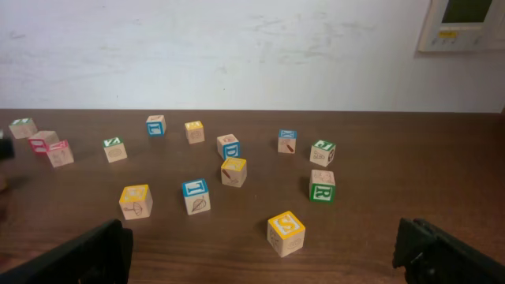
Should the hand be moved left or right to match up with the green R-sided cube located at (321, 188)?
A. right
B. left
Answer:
A
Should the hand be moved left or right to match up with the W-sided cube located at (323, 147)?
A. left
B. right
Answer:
B
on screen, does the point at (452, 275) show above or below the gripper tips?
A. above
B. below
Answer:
B
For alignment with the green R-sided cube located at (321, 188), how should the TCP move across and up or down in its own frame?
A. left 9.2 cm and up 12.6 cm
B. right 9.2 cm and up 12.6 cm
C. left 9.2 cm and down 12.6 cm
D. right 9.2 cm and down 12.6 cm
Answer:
D
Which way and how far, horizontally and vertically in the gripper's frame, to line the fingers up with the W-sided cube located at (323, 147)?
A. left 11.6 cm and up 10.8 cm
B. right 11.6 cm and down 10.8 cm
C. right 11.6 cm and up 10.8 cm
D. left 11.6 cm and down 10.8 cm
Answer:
B
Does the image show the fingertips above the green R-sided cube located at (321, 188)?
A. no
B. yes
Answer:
A
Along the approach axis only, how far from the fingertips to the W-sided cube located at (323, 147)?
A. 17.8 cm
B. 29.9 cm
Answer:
B
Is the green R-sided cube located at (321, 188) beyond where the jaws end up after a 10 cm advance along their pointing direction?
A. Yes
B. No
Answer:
A
